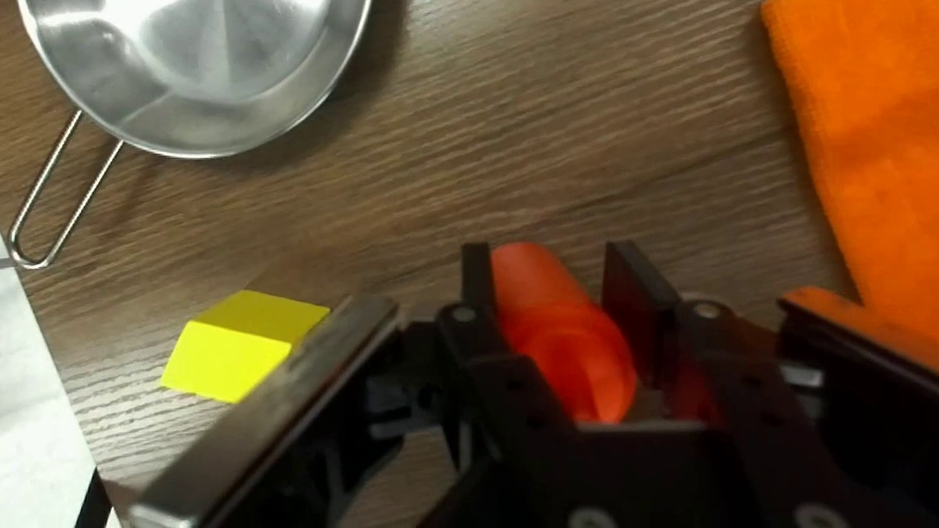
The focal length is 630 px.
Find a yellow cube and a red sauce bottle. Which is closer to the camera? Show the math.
Yellow cube: pixel (240, 345), depth ≈ 22.3 cm
Red sauce bottle: pixel (563, 329), depth ≈ 13.6 cm
Depths: 13.6 < 22.3
Closer to the camera: red sauce bottle
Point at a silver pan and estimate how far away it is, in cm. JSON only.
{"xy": [195, 27], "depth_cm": 24.7}
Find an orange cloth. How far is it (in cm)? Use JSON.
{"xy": [908, 122], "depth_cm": 20.3}
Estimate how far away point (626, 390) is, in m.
0.136
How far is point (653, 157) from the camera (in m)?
0.227
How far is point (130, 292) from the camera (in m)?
0.274
